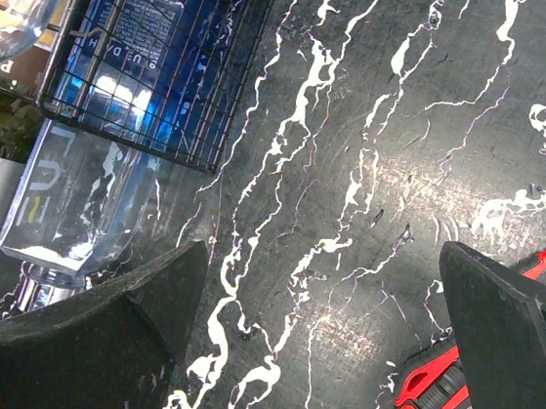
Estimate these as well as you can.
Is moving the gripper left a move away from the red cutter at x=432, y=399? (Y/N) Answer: Y
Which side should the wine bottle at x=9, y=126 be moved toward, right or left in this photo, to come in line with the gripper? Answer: right
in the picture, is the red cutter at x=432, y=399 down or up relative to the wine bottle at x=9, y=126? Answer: down
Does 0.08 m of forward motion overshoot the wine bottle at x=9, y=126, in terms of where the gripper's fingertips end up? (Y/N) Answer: N
